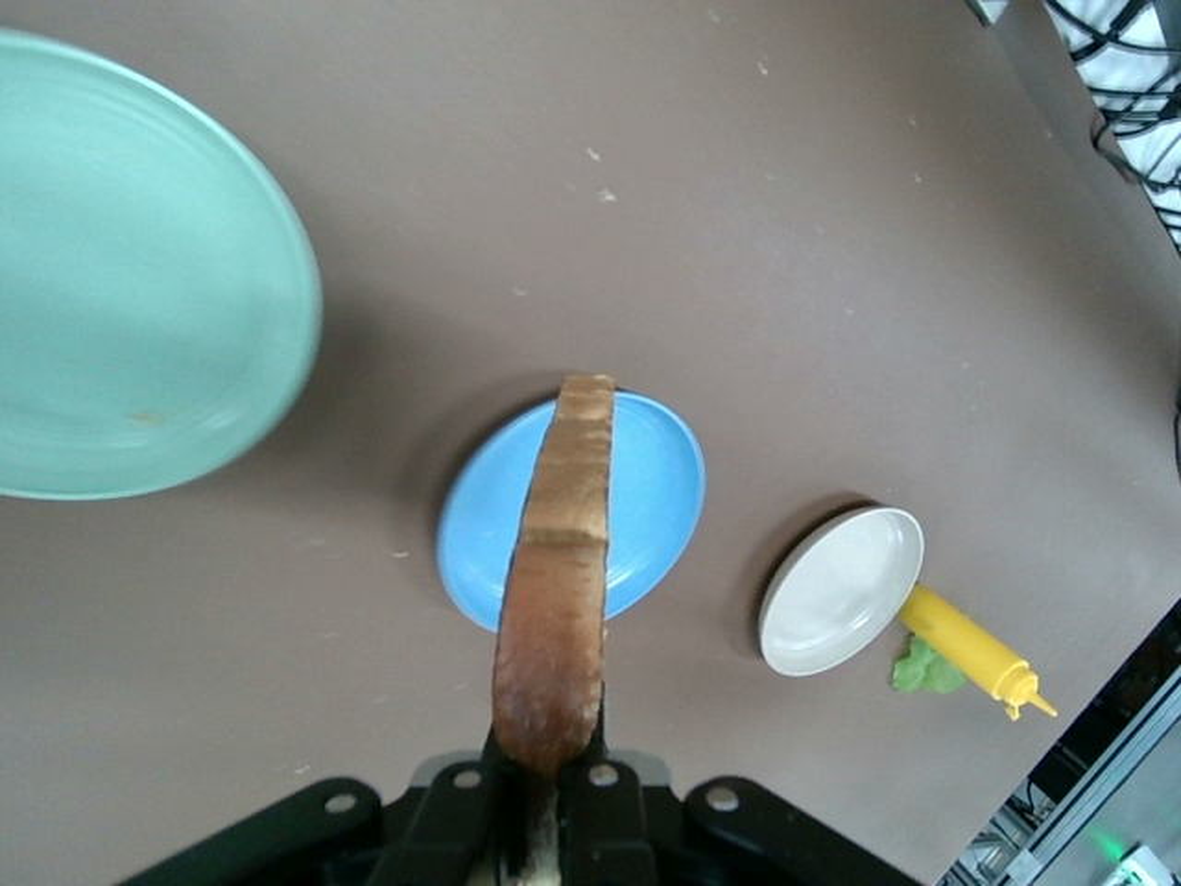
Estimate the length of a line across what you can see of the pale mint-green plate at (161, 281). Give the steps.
Real size ≈ 19.3 cm
Edges: (160, 85), (160, 488)
Size in the image = 488 - 85 = 403 px
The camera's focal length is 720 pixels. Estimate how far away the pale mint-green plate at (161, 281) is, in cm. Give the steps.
Distance from the camera = focal length * real size / size in the image = 720 * 19.3 / 403 = 34.5 cm
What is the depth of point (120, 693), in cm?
43.0
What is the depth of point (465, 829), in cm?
10.1
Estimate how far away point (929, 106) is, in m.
0.50
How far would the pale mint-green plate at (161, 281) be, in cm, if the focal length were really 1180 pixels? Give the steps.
Distance from the camera = focal length * real size / size in the image = 1180 * 19.3 / 403 = 56.5 cm
